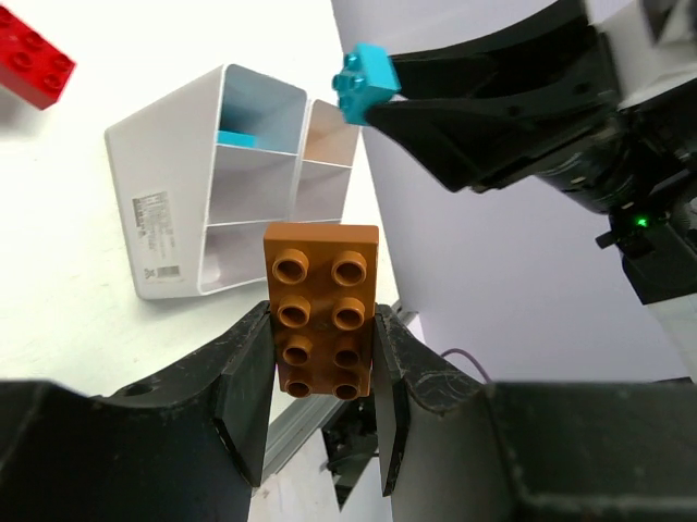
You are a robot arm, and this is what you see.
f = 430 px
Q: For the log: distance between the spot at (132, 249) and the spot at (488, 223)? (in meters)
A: 0.598
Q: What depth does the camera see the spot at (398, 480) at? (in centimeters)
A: 8.8
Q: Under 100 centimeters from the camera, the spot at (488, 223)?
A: yes
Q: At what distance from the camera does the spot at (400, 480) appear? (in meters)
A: 0.086
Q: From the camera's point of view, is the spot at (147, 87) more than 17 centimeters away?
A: yes
